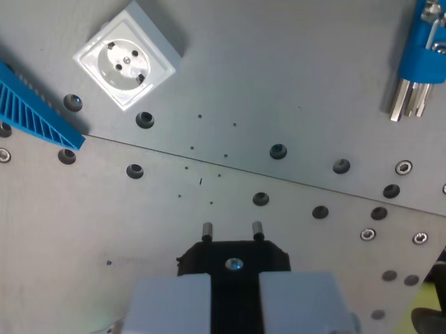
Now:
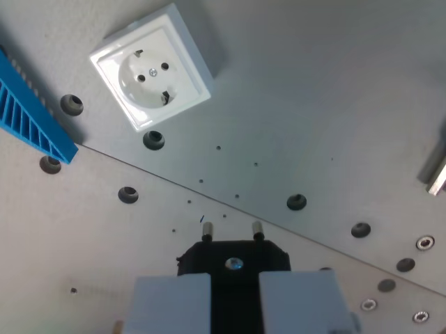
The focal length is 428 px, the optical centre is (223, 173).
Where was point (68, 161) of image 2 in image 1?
[78, 148]
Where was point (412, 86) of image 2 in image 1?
[352, 29]
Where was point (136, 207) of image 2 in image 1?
[144, 181]
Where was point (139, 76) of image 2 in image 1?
[117, 66]
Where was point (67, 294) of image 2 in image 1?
[103, 266]
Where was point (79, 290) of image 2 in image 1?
[113, 262]
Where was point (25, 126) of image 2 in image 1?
[38, 125]
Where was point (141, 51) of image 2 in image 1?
[113, 43]
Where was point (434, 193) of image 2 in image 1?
[396, 120]
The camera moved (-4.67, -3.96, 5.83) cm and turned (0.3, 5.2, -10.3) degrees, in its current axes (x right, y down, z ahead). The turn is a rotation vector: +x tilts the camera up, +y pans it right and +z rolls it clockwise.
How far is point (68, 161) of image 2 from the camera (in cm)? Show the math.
Same point in image 1: (78, 148)
Lens distortion: small
Corrected for the turn = (78, 148) rotated by (-0.3, -5.2, 10.3) degrees = (40, 119)
Disparity in y = 119 - 161 = -42 px
Pixels from centre = 119 - 173 = -54 px
Depth = (focal length * move down - pixels from centre * move ahead) / disparity = (428 * (-3.96) - (-54) * 5.83) / (-42) = (-1694.88 - (-314.82)) / (-42) = -1380.06 / (-42) = 32.9 cm
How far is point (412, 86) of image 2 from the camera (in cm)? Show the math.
Same point in image 1: (352, 29)
Lens distortion: small
Corrected for the turn = (352, 29) rotated by (-0.3, -5.2, 10.3) degrees = (333, 56)
Disparity in x = 333 - 412 = -79 px
Pixels from centre = 333 - 223 = 110 px
Depth = (focal length * move right - pixels from centre * move ahead) / disparity = (428 * (-4.67) - 110 * 5.83) / (-79) = (-1998.76 - 641.3) / (-79) = -2640.06 / (-79) = 33.4 cm
